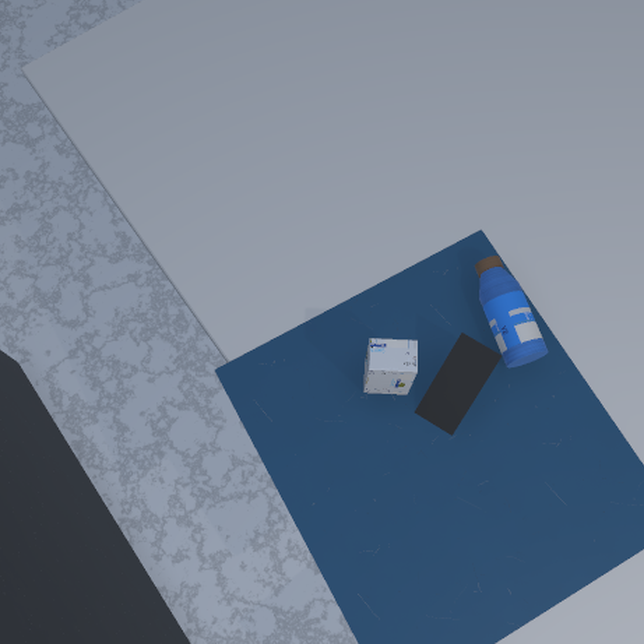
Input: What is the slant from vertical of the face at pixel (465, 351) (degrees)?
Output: Approximately 52 degrees.
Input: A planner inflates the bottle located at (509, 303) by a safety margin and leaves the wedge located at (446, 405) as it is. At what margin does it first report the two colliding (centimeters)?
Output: Approximately 1.5 centimetres.
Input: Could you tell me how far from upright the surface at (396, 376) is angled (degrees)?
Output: Approximately 1 degree.
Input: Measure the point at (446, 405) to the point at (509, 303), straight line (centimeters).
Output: Approximately 13.2 centimetres.
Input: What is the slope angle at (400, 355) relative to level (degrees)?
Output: Approximately 0 degrees.
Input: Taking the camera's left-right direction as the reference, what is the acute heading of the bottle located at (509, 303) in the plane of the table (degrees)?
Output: Approximately 73 degrees.
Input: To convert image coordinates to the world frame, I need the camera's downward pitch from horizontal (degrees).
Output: Approximately 72 degrees.
